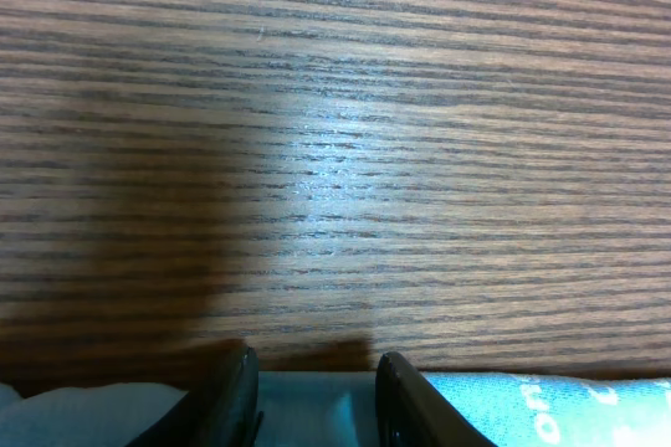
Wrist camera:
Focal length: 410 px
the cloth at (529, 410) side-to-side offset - Right: 2.2 inches
